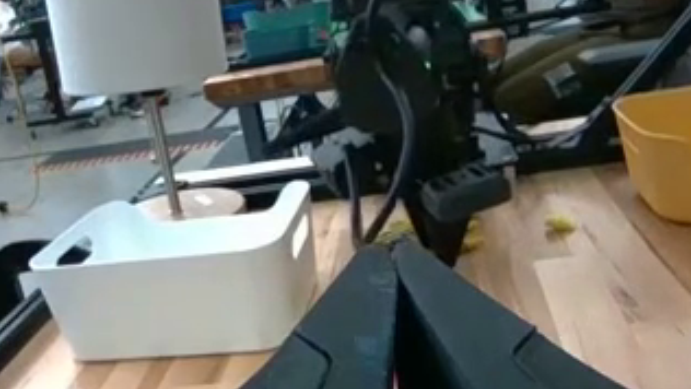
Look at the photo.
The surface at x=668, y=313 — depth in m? I'd estimate 0.46 metres.
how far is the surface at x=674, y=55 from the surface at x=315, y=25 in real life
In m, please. The distance is about 1.42 metres.
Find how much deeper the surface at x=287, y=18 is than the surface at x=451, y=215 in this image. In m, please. The surface at x=287, y=18 sits 1.58 metres further back.
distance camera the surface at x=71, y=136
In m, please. I'd say 5.55 metres.
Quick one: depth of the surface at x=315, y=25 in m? Looks like 2.01 metres.
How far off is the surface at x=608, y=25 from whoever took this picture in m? 2.00 metres.
